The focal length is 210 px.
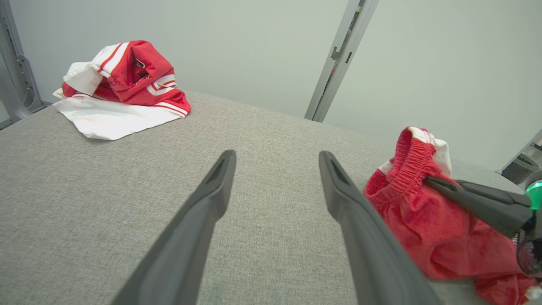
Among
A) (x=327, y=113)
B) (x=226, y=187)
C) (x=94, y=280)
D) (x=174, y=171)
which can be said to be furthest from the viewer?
(x=327, y=113)

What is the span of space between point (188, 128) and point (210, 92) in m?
0.445

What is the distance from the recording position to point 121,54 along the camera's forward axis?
278 millimetres

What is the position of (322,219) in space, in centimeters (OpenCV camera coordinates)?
(5.8, 8.4, 23.3)

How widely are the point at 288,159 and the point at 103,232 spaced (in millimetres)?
223

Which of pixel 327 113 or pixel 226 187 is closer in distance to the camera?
pixel 226 187

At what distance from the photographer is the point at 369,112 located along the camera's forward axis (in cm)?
76.8

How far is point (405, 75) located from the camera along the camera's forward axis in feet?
2.271

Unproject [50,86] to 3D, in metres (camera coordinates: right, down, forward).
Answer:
(-0.779, -0.208, 0.684)

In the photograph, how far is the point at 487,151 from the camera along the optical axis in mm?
876

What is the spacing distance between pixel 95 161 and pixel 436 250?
36.9 centimetres

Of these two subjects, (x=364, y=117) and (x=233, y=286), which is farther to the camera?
(x=364, y=117)

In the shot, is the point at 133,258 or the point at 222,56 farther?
the point at 222,56

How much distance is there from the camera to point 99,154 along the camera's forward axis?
0.748 feet

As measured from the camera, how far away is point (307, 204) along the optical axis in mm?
244

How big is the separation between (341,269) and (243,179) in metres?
0.139

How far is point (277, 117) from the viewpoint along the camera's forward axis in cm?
42.3

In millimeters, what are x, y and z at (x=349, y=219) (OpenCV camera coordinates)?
(27, 26, 71)

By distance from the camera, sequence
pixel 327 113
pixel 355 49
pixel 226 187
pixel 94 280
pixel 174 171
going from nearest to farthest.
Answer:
1. pixel 226 187
2. pixel 94 280
3. pixel 174 171
4. pixel 355 49
5. pixel 327 113

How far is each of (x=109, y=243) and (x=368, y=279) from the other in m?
0.195

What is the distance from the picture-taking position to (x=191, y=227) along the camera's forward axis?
6.6cm

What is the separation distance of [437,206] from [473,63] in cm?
78.9

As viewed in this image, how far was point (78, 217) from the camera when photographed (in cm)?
17.0
